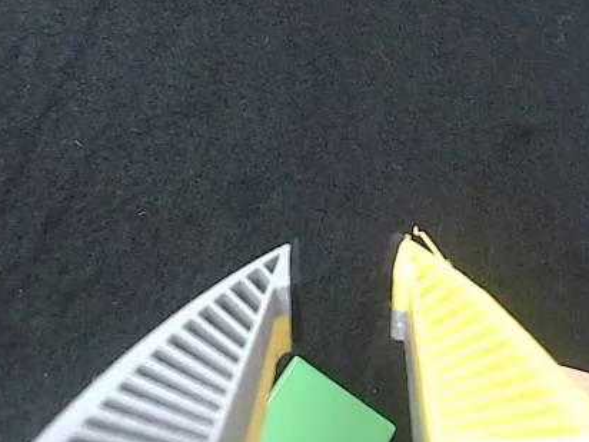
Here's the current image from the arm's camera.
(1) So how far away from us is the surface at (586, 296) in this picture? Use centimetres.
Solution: The surface at (586, 296) lies at roughly 22.1 cm from the camera.
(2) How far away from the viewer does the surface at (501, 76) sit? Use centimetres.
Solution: The estimated depth of the surface at (501, 76) from the camera is 24.8 cm.
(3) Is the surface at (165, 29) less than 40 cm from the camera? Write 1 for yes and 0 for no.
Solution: 1
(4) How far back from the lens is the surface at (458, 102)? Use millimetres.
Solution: Seen from the camera, the surface at (458, 102) lies at a depth of 240 mm.
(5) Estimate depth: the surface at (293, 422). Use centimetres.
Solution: In camera coordinates, the surface at (293, 422) has a depth of 18.1 cm.
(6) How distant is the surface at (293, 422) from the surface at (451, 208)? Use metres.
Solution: A string stretched from the surface at (451, 208) to the surface at (293, 422) would measure 0.090 m.
